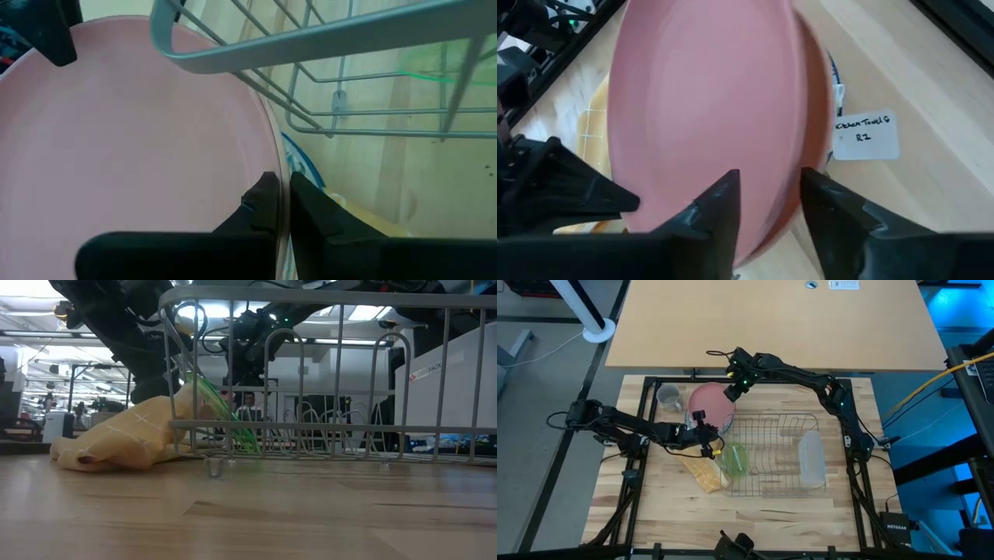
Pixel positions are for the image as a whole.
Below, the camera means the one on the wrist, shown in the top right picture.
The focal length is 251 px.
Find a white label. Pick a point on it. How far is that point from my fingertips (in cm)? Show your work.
Where the fingertips would meet: at (768, 182), depth ≈ 10.9 cm
White label: at (866, 133), depth ≈ 19.4 cm
Forward = object depth − fingertip depth = 19.4 − 10.9 = 8.5 cm
Right of the fingertips ≈ 8.4 cm
Down from the fingertips ≈ -2.3 cm
Distance = √(forward² + right² + down²) = √(8.5² + 8.4² + (-2.3)²) = 12.2 cm
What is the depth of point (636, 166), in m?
0.219
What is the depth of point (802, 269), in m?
0.229
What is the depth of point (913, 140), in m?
0.206
